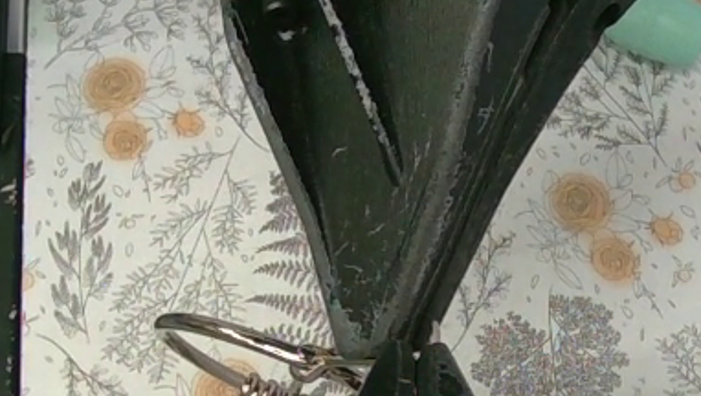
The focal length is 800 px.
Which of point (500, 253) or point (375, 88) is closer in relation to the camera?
point (375, 88)

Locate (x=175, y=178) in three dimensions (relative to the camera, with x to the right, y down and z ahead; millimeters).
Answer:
(-105, -11, 498)

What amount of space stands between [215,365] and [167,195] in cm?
11.2

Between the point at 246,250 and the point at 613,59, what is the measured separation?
270 mm

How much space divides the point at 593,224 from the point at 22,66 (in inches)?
14.79

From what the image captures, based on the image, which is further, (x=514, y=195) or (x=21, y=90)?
(x=21, y=90)

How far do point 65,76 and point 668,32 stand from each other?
38.2 cm

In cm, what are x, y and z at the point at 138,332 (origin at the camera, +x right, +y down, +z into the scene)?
(-11.9, 7.7, 45.8)

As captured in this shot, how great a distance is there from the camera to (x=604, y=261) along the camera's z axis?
0.465 m

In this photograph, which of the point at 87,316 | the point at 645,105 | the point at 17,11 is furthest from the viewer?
the point at 17,11

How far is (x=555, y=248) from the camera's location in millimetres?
469

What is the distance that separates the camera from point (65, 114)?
0.519 m

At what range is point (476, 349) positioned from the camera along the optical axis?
44.6 centimetres

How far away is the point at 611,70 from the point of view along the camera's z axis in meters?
0.519

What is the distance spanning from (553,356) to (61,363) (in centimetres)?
27.8

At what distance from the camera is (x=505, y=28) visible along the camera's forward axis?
0.457ft

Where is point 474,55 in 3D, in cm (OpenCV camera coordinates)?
(2.2, -2.4, 13.9)

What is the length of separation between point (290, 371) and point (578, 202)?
0.202 metres

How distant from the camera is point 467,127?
143 mm

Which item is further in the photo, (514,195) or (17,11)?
(17,11)

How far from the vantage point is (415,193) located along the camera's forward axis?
15.0 cm

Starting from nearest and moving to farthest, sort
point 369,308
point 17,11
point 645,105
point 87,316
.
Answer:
point 369,308
point 87,316
point 645,105
point 17,11

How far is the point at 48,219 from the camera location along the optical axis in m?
0.490
